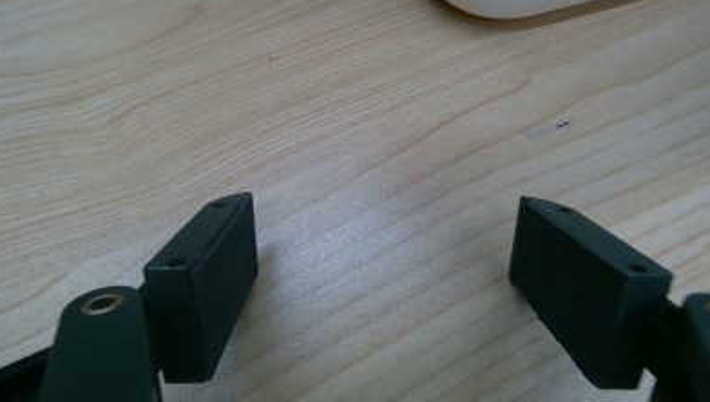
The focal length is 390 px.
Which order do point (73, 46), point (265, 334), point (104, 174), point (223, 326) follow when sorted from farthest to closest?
1. point (73, 46)
2. point (104, 174)
3. point (265, 334)
4. point (223, 326)

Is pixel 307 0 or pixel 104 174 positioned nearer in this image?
pixel 104 174

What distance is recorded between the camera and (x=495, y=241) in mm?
111

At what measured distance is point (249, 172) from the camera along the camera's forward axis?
12.0cm

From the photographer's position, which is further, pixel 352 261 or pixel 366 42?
pixel 366 42

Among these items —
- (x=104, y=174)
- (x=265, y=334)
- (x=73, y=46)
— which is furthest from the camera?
(x=73, y=46)

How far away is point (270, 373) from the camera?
9.3 centimetres

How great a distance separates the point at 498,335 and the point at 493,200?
3.9 centimetres

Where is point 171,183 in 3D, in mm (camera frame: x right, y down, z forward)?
(-56, -5, 117)

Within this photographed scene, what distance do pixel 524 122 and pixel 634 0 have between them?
9.0 cm

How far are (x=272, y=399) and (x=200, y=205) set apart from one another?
0.06 m

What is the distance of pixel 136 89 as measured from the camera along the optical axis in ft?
0.44

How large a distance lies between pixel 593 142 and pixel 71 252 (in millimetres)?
161

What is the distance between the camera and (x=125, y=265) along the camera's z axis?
0.344 ft

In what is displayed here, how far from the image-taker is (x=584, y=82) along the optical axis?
14.2cm

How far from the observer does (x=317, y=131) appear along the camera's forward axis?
0.422 feet

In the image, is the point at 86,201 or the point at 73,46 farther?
the point at 73,46

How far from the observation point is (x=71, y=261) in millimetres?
105

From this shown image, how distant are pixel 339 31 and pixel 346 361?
0.391 feet

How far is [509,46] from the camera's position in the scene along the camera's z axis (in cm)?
15.1

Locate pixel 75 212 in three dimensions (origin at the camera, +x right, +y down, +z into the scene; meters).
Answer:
(-0.081, 0.003, 0.112)

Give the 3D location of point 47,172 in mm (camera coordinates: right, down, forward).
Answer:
(-94, -9, 118)

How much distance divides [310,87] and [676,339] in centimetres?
11.8
